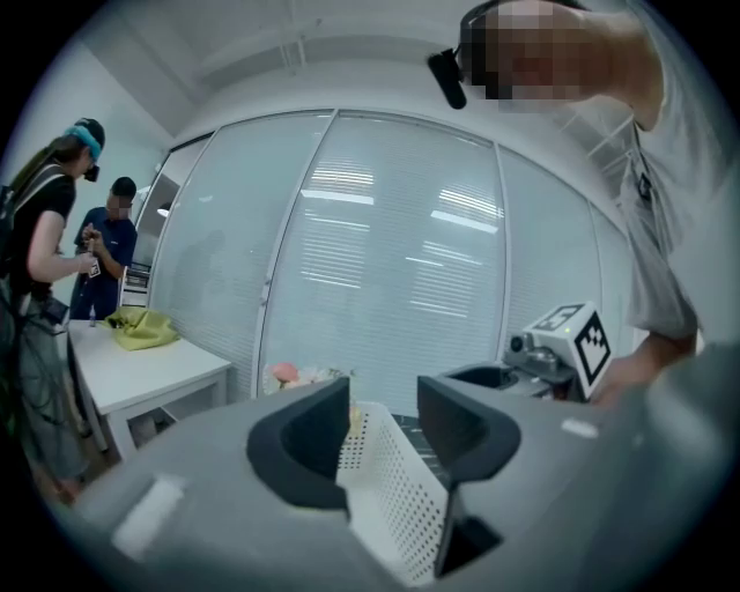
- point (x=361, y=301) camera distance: 75 centimeters
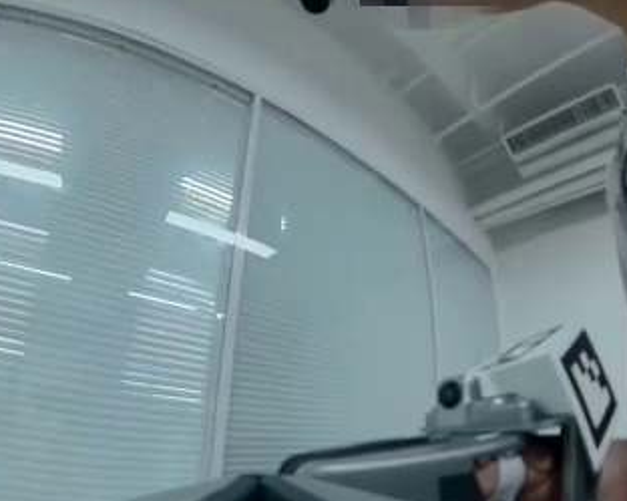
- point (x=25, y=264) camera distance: 50 centimeters
